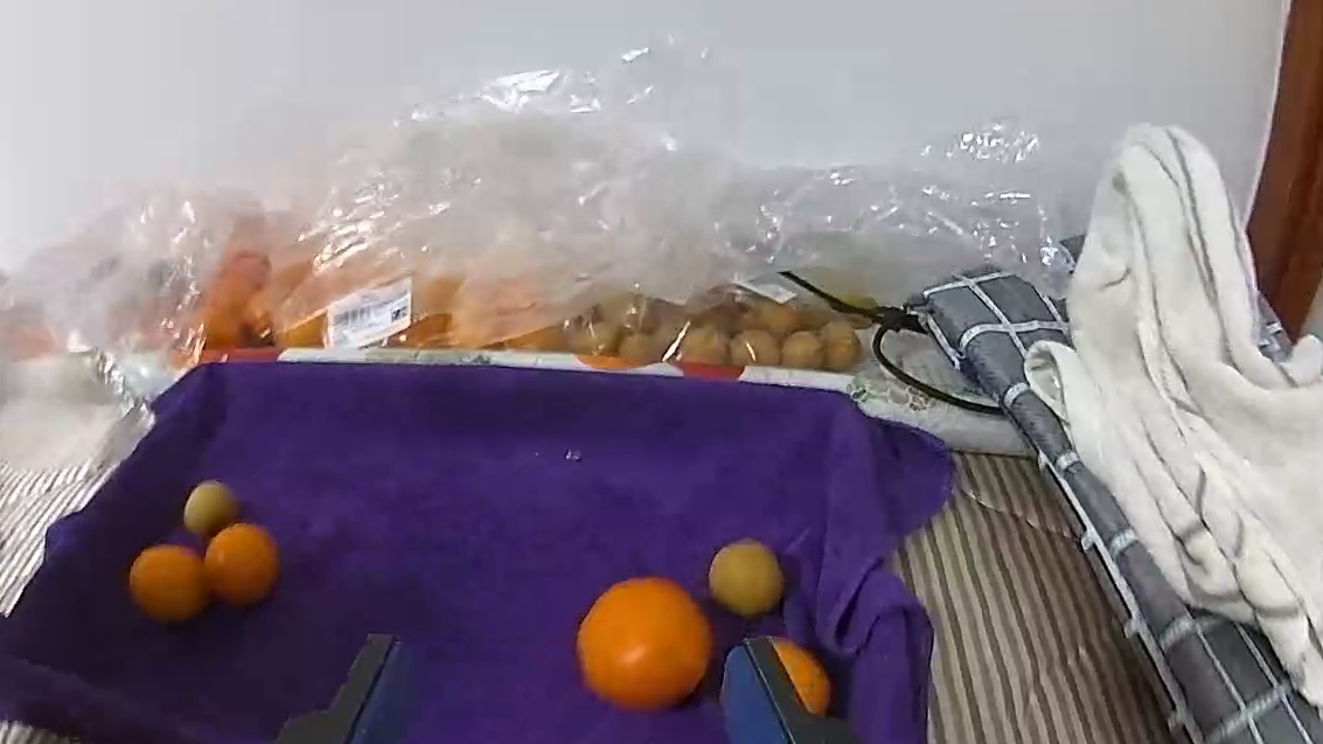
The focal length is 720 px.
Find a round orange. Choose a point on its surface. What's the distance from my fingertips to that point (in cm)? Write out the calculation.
Where the fingertips would meet: pixel (571, 667), depth ≈ 12.9 cm
Round orange: pixel (646, 641), depth ≈ 21.0 cm
Ahead = object depth − fingertip depth = 21.0 − 12.9 = 8.1 cm
Right of the fingertips ≈ 2.3 cm
Down from the fingertips ≈ 1.5 cm
Distance = √(ahead² + right² + down²) = √(8.1² + 2.3² + 1.5²) = 8.6 cm
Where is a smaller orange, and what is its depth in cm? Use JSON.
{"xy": [166, 578], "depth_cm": 25.1}
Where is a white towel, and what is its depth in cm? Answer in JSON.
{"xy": [1165, 298], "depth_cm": 21.9}
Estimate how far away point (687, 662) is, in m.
0.210
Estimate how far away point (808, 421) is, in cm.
29.6
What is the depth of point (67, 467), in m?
0.360
